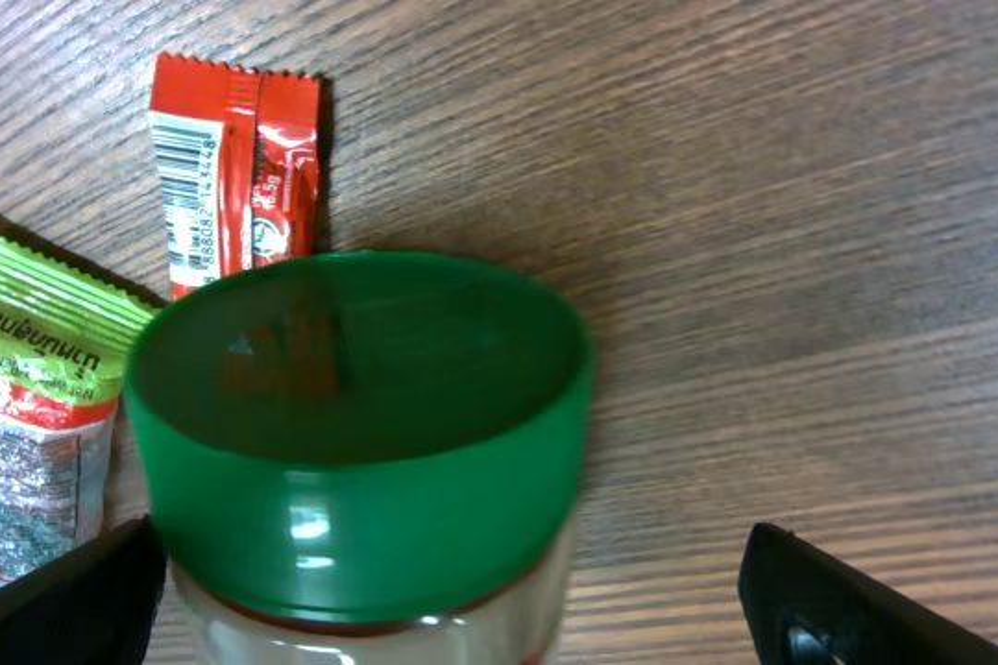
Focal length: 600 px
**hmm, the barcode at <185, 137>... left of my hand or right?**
Horizontally, the barcode at <185, 137> is offset from the gripper to the left.

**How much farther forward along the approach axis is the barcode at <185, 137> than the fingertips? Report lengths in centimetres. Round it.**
The fingertips would draw even with the barcode at <185, 137> after a forward move of 5 cm.

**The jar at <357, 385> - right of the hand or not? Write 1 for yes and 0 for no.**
0

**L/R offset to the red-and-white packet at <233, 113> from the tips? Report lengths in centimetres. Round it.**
The lateral move that lines the hand up with the red-and-white packet at <233, 113> is 4 cm left.

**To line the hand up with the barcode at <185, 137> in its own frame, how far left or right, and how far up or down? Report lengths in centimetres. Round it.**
The sideways and vertical offset from the gripper's axis to the barcode at <185, 137> is 5 cm left and 6 cm up.

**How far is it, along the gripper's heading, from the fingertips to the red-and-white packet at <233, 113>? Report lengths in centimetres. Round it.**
Measured along the approach axis, the fingertips are short of the red-and-white packet at <233, 113> by 5 cm.

